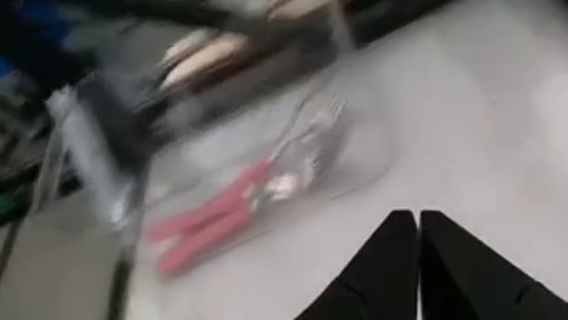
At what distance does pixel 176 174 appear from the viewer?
549 mm

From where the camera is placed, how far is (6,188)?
685 mm

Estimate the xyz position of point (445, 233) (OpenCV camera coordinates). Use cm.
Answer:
(2.7, 1.2, 9.0)

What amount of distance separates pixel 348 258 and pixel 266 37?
8.80 inches

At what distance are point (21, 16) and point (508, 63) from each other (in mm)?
388

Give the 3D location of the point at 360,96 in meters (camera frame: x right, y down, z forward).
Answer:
(0.065, -0.054, 0.472)

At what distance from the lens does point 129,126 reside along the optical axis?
57.4 cm

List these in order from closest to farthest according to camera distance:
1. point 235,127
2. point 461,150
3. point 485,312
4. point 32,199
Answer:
1. point 485,312
2. point 461,150
3. point 235,127
4. point 32,199

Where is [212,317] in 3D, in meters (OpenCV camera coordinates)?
(-0.050, 0.114, 0.424)

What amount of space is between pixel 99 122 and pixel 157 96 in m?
0.08

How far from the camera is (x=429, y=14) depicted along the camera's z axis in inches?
19.03

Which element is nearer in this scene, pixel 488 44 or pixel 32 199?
pixel 488 44

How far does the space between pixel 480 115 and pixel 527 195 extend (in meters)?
0.08

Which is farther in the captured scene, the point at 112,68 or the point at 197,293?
the point at 112,68

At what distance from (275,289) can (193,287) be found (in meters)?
0.08

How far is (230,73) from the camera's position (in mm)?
580

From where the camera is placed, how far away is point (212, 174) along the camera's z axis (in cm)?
51.9

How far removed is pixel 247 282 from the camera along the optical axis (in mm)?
424

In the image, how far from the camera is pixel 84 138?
535mm

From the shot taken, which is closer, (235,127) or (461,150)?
(461,150)

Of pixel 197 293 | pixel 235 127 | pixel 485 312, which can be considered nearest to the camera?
pixel 485 312

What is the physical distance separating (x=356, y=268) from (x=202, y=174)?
45.6 cm

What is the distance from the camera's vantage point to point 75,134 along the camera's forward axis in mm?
534
